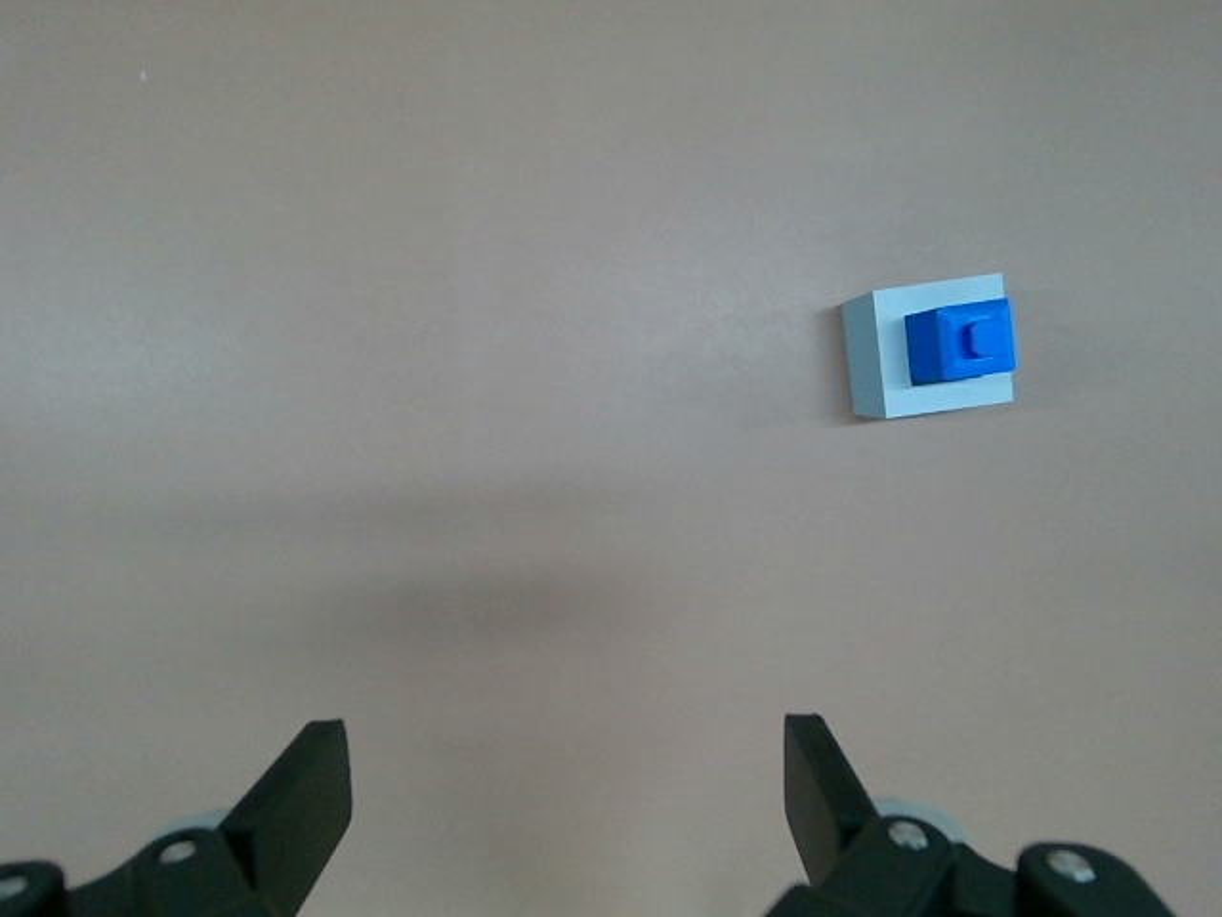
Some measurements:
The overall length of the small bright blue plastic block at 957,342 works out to 69 millimetres.
